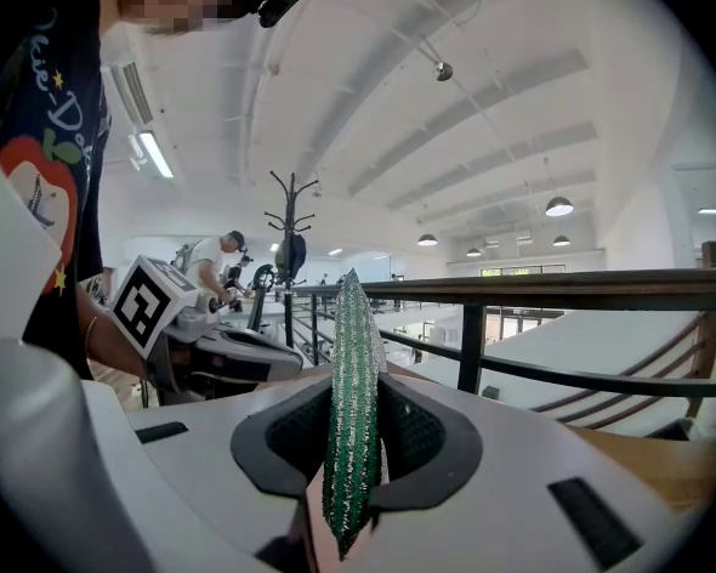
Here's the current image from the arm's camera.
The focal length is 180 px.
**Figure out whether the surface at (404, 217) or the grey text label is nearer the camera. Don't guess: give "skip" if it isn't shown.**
skip

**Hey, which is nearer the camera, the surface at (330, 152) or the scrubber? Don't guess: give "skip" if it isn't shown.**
scrubber

